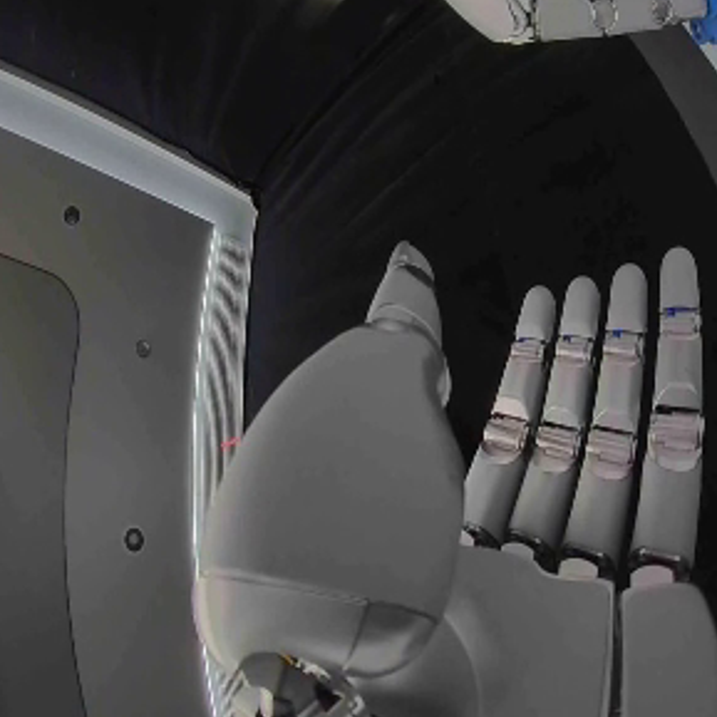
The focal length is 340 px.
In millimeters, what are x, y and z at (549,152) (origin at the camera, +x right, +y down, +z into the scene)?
(364, -333, 549)

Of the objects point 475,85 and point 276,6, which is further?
point 276,6

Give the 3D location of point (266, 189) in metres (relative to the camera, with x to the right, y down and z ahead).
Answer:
(-0.554, -0.769, 1.866)

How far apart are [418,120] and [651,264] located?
2.407 ft

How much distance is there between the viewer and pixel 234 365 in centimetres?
166.8

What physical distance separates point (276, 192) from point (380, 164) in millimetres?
907

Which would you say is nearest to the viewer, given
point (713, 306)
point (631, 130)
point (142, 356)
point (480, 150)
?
point (713, 306)

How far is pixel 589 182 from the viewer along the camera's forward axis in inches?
18.84

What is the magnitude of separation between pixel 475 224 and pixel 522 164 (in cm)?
14.5

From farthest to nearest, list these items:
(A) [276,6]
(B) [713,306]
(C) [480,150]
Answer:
(A) [276,6]
(C) [480,150]
(B) [713,306]

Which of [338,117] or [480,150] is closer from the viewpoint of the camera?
[480,150]

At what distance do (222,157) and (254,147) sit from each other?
0.224 metres

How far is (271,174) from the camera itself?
186.0 centimetres

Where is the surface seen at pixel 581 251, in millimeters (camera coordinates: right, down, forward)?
(374, -149, 480)

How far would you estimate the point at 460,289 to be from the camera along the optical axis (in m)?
0.684

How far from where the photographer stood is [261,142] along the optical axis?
1.701 meters

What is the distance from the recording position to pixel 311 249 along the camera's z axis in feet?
4.164

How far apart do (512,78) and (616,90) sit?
0.272 m

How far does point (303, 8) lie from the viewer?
1.081 metres

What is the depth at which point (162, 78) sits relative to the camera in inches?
52.52

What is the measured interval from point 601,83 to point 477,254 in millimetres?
397

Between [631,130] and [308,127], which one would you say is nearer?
[631,130]

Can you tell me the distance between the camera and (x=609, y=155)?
44.9 cm
